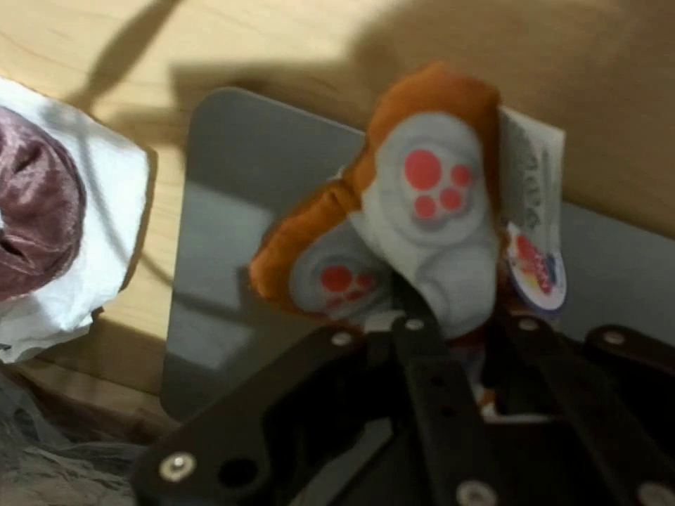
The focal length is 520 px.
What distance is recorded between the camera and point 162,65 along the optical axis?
7.46 inches

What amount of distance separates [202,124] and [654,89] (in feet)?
0.51

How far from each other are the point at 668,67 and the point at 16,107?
9.27 inches

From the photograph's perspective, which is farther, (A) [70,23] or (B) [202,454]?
(A) [70,23]

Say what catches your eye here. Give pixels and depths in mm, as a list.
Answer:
- scrunchie (39, 190): 206 mm

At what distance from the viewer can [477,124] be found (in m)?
0.13

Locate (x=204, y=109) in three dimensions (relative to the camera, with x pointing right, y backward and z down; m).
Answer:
(-0.049, -0.191, -0.052)

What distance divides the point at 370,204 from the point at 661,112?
0.11m

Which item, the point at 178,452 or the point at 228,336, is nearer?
the point at 178,452

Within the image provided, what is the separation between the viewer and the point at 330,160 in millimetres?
193

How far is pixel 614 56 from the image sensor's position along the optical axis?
0.16 m

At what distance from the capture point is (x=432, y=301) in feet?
0.44

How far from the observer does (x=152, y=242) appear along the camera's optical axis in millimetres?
240

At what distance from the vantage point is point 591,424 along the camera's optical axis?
3.35 inches

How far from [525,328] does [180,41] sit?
14.9cm

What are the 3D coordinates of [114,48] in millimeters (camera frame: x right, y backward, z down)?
(-80, -189, -74)

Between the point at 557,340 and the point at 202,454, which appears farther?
the point at 557,340

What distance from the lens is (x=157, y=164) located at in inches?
8.43
